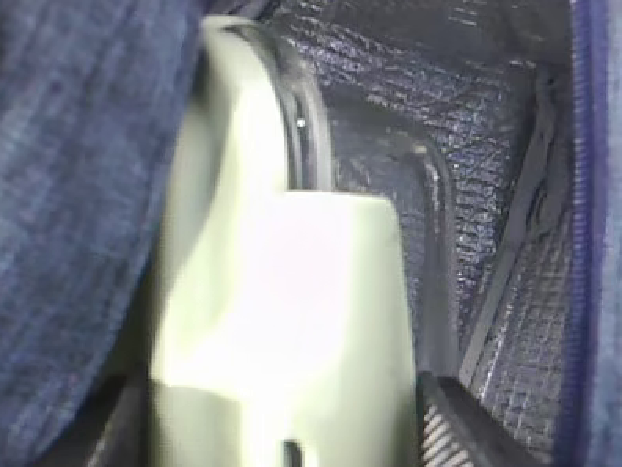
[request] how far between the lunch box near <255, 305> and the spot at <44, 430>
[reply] The actual distance between the lunch box near <255, 305> and the spot at <44, 430> is close to 30 millimeters.
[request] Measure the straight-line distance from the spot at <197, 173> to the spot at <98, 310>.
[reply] The spot at <197, 173> and the spot at <98, 310> sit about 23 millimeters from each other.
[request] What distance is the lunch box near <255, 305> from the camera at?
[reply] The lunch box near <255, 305> has a depth from the camera of 97 millimeters.
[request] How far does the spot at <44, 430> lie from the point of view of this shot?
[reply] The camera is separated from the spot at <44, 430> by 94 millimeters.
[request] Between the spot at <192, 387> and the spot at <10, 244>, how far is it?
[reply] The segment joining the spot at <10, 244> and the spot at <192, 387> has a length of 29 millimeters.
